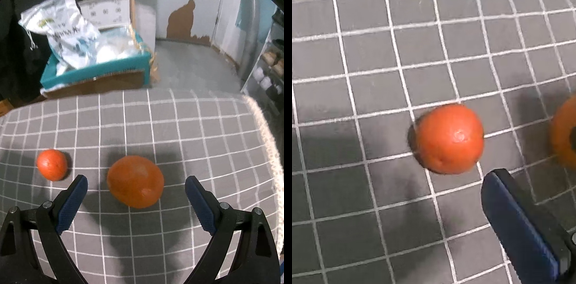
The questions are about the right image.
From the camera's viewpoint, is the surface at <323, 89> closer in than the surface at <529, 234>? no
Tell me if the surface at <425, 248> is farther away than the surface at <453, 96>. no
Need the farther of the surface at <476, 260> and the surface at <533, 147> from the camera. Of the surface at <476, 260> and the surface at <533, 147>, the more distant from the viewpoint is the surface at <533, 147>.
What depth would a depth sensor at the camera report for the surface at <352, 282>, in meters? The surface at <352, 282> lies at roughly 0.186 meters from the camera.
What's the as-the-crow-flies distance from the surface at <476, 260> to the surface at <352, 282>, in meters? The estimated distance from the surface at <352, 282> to the surface at <476, 260> is 0.085 meters.
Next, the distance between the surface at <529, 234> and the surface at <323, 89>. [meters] The distance separating the surface at <529, 234> and the surface at <323, 89> is roughly 0.177 meters.
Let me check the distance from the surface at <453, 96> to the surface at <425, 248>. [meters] From the surface at <453, 96> to the surface at <425, 248> it is 0.115 meters.
